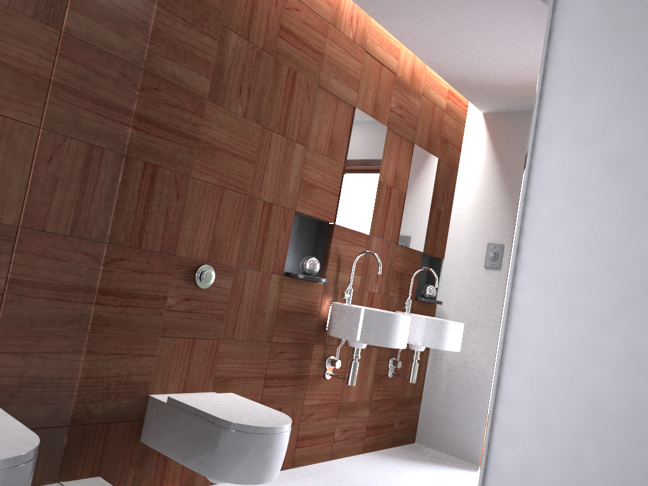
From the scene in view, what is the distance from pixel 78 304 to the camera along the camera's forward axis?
1.90m

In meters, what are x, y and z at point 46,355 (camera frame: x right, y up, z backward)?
(-0.91, -0.37, -1.83)

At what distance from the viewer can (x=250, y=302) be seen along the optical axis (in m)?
1.47

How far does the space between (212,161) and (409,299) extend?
2.62ft

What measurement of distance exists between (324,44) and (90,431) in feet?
4.64

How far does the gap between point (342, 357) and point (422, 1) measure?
84 cm

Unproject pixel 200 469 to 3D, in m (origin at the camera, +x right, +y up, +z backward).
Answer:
(-0.33, -0.60, -1.48)

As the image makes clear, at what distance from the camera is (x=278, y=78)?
5.10 feet

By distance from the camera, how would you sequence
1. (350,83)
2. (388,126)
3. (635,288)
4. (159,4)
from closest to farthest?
(635,288)
(388,126)
(350,83)
(159,4)

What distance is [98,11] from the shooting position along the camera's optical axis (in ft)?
6.14

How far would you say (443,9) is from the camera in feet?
4.11

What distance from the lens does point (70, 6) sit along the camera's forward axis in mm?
1800

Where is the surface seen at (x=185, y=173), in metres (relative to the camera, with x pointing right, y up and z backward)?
(-0.43, 0.22, -1.75)

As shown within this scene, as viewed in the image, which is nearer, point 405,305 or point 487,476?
point 487,476

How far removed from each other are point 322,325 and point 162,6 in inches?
54.0

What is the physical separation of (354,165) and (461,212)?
309 millimetres

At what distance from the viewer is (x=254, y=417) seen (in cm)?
139

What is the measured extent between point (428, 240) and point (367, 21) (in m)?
0.59

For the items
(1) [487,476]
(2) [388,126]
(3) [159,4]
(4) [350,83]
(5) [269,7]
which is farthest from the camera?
(3) [159,4]

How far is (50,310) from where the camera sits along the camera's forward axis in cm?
183

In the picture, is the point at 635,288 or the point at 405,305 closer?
the point at 635,288

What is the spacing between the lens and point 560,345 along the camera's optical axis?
1.00 meters
